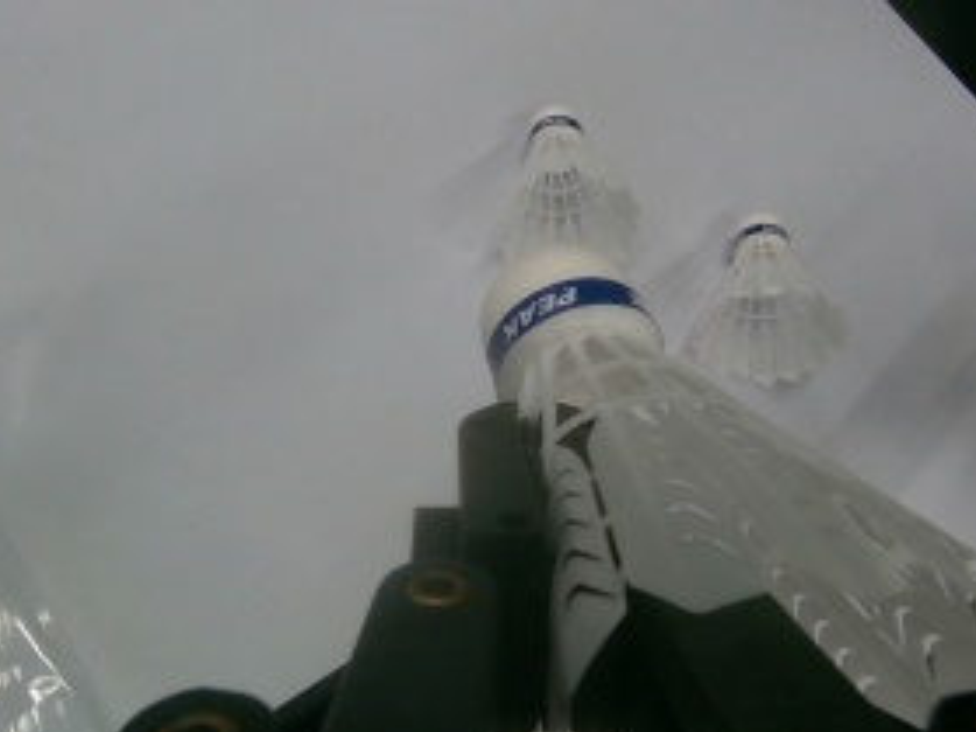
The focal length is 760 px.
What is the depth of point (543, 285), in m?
0.15
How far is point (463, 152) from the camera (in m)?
0.35
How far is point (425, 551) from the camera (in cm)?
8.7
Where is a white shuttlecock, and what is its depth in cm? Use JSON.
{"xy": [767, 337], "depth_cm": 35.6}
